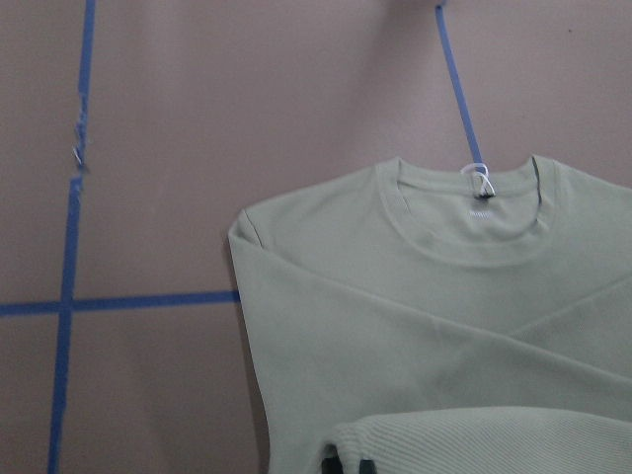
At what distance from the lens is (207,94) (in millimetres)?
466

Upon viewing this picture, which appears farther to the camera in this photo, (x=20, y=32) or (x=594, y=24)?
(x=594, y=24)

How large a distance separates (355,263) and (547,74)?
1.183 ft

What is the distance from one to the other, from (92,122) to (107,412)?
262 millimetres

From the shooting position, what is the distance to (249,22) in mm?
510

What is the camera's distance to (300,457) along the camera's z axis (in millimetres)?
354

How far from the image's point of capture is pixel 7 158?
407mm

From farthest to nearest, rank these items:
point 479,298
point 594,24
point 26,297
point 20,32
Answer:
point 594,24 → point 20,32 → point 479,298 → point 26,297

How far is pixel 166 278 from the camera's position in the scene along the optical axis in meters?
0.390

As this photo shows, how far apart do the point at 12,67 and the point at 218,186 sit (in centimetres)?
23.3

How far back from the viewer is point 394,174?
46.6cm

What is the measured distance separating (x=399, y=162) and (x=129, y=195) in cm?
26.3

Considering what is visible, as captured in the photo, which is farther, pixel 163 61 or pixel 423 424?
pixel 163 61

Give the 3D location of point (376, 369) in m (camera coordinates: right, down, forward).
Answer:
(0.051, 0.111, 0.391)

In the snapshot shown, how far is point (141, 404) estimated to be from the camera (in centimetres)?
35.1

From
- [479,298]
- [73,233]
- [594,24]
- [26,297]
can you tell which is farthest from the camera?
[594,24]

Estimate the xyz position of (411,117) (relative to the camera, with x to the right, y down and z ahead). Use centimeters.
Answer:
(10.3, -13.3, 49.9)

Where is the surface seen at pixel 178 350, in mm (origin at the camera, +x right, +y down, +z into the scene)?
(-111, 89, 370)

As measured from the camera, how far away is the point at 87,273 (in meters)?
0.381

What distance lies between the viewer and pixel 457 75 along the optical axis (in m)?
0.534

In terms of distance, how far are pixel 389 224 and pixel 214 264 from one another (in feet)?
0.553

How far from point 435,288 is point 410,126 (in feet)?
0.593
